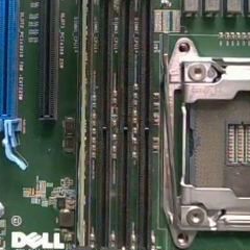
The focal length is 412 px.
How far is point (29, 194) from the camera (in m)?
0.207
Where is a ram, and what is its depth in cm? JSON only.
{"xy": [86, 110], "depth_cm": 20.5}
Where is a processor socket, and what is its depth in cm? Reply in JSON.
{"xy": [242, 142], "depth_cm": 20.1}
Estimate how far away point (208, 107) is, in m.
0.201
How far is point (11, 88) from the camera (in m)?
0.202
